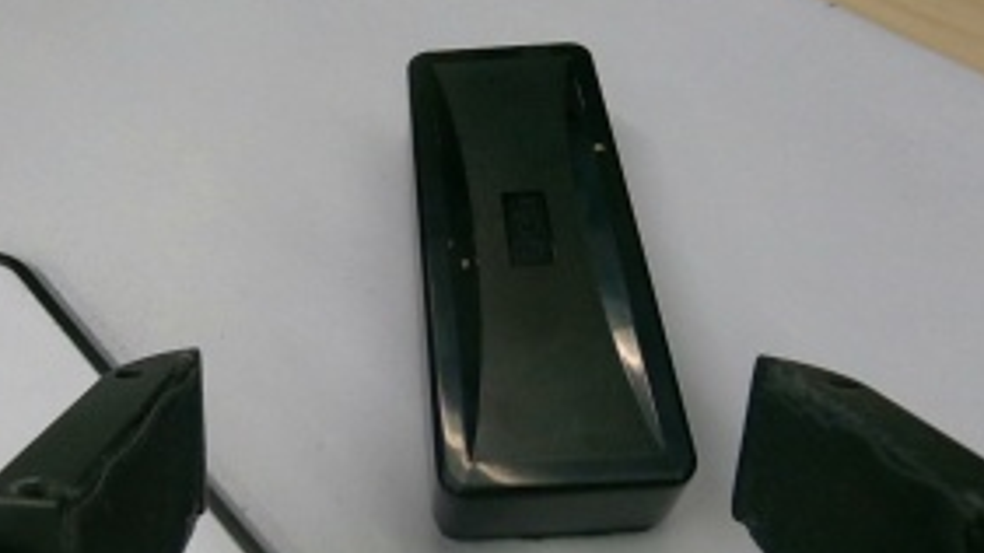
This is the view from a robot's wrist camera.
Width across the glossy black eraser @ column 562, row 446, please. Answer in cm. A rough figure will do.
5

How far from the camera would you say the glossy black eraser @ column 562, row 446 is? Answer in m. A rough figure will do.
0.14

